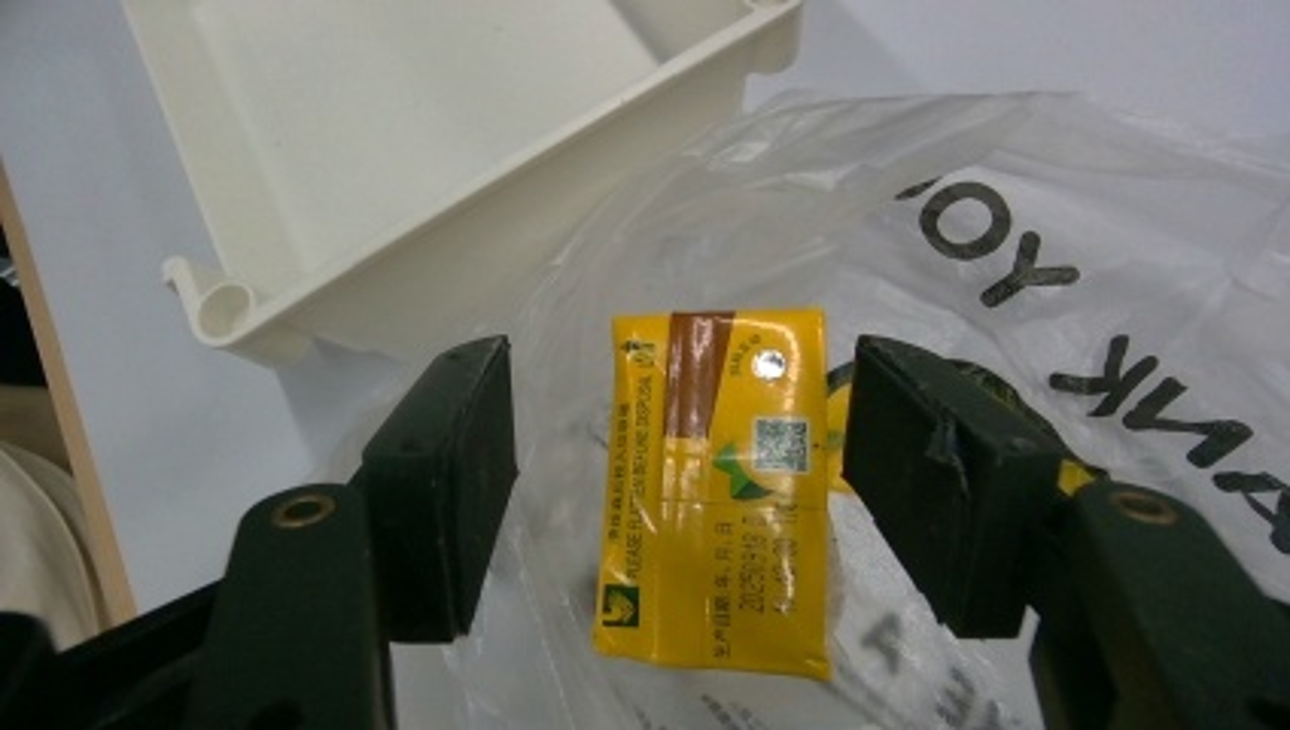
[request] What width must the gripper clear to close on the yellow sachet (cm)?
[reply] 3.9
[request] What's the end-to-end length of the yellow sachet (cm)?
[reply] 6.2
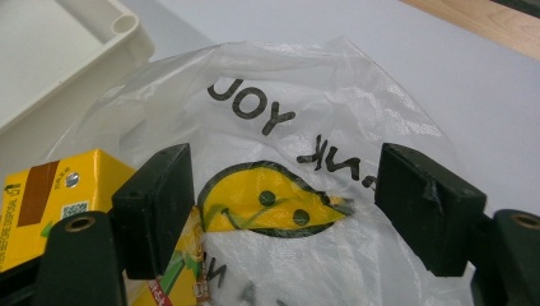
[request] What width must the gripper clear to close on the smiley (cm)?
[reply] 5.0
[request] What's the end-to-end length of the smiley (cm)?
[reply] 10.4
